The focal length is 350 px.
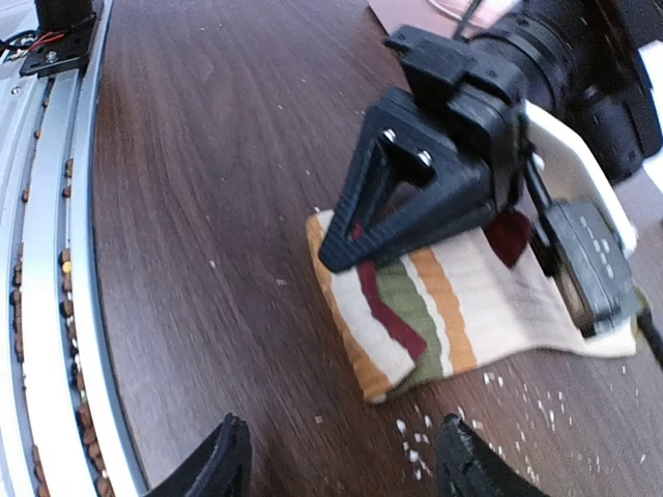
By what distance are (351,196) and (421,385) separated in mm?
92

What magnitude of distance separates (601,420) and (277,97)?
0.32 metres

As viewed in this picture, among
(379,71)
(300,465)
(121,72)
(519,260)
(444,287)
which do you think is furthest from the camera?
(379,71)

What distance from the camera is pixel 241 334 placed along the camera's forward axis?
144 millimetres

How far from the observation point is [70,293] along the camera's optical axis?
0.429 feet

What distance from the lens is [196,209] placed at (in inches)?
6.85

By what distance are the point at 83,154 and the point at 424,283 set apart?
21.7 cm

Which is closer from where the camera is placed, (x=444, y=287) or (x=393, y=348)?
(x=393, y=348)

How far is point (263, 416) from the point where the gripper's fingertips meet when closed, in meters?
0.05

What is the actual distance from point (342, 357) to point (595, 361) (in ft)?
0.56

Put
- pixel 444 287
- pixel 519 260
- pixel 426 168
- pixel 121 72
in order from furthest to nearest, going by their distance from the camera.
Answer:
pixel 121 72 → pixel 519 260 → pixel 444 287 → pixel 426 168

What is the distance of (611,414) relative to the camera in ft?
0.52

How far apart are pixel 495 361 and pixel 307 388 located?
98mm

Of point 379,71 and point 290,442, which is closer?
point 290,442

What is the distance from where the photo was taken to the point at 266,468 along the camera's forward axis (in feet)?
0.38

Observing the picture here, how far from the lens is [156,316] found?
0.453 feet

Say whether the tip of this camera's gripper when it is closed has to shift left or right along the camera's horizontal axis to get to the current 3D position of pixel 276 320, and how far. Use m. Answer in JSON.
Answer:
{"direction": "left", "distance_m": 0.028}

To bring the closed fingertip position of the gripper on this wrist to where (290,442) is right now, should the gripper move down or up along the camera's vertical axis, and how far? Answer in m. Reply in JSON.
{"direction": "down", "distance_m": 0.023}

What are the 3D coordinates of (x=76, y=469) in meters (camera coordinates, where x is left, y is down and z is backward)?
(0.102, 0.087, -0.091)

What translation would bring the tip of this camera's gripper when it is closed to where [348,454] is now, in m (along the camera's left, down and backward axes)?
(-0.003, 0.029, -0.033)

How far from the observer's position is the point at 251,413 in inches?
4.96

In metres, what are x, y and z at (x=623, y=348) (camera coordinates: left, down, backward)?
(-0.208, 0.074, -0.188)

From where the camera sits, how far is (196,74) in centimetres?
24.7

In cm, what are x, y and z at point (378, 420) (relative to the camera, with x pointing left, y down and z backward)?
(-1.8, 7.4, -13.6)

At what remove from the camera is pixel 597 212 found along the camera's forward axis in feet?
0.34

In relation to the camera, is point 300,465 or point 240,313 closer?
point 300,465

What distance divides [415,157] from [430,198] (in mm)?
20
